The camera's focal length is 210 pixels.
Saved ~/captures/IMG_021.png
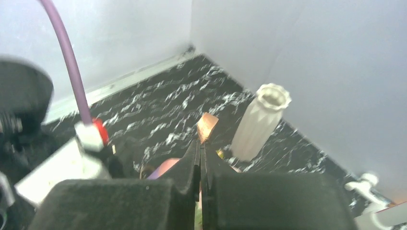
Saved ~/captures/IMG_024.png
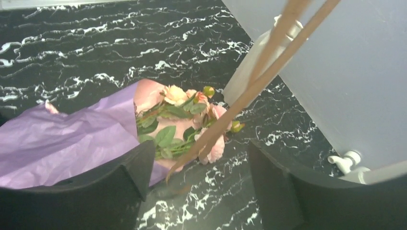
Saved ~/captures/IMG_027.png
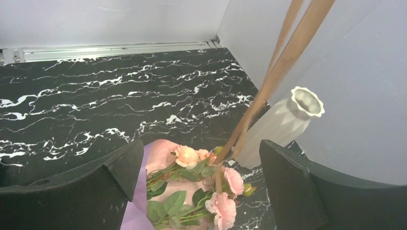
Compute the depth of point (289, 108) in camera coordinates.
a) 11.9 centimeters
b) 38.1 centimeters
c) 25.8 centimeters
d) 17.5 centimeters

b)

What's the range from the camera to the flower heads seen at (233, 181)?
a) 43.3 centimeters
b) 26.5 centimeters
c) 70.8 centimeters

a)

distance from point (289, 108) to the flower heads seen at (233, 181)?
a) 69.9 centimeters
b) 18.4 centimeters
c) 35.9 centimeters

b)

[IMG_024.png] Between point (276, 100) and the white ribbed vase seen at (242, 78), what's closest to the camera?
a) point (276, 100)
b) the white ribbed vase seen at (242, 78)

b)

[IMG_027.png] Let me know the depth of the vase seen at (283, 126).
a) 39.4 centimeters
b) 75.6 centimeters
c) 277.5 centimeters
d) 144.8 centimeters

a)

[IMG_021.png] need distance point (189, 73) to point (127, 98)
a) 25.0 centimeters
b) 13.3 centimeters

a)

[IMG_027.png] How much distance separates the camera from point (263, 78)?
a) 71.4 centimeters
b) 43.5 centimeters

a)

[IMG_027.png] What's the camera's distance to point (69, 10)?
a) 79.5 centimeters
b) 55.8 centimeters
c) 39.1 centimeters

b)

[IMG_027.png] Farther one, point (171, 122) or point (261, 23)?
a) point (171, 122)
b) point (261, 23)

b)

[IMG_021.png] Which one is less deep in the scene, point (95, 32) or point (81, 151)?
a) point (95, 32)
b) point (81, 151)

b)

